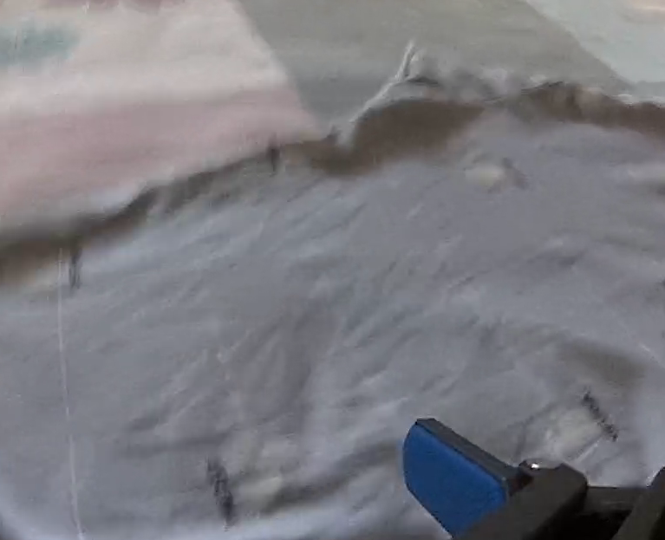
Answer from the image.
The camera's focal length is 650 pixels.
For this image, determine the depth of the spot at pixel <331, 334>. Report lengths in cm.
Its depth is about 19.7 cm.
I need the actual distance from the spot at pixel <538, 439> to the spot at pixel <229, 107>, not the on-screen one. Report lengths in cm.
Just about 19.7 cm.
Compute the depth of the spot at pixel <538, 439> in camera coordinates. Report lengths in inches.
Depth: 7.2 in.
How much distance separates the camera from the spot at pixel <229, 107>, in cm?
The depth is 28.9 cm.
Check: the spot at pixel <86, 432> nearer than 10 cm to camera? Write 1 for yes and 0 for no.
0
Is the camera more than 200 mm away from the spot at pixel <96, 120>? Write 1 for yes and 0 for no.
1
